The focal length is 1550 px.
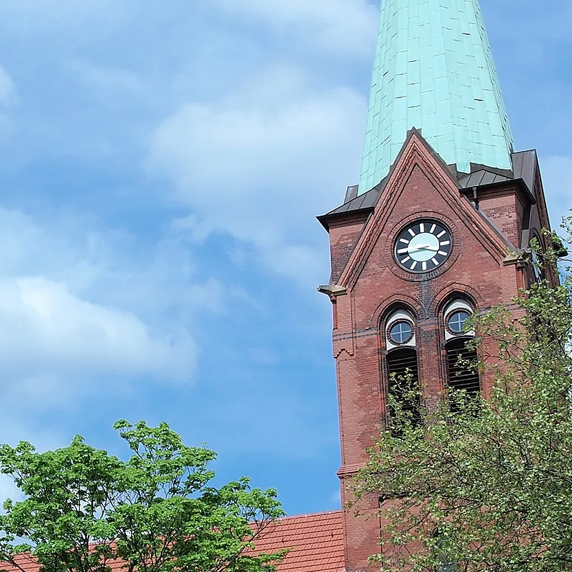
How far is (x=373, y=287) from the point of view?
4337cm

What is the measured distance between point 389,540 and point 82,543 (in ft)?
23.7

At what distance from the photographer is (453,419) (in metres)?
31.1

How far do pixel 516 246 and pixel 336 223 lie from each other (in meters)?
5.45

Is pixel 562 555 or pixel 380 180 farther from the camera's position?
pixel 380 180

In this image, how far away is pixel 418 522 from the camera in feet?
104

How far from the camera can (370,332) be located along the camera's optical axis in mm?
42727

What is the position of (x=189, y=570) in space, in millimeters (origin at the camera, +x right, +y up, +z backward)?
(-2162, -6439, -34707)

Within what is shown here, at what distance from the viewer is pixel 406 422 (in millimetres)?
33195

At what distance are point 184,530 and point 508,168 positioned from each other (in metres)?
15.7

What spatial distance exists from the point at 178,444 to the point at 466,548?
8.52 meters

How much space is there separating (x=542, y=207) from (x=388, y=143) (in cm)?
478

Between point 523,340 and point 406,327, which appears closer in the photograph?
point 523,340

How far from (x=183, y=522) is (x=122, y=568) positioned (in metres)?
4.14

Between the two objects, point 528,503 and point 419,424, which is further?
point 419,424

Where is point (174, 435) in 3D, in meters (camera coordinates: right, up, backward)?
(-2.56, -3.45, -35.50)

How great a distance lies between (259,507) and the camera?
117ft

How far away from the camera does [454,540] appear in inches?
1159

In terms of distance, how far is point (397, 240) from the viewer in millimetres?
43733

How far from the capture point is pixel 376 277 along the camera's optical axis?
43431 mm

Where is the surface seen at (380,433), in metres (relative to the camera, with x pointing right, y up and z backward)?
(2.18, -3.42, -35.93)

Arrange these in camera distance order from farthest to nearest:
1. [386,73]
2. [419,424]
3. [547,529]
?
[386,73], [419,424], [547,529]

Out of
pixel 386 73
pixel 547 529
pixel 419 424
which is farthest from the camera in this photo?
pixel 386 73
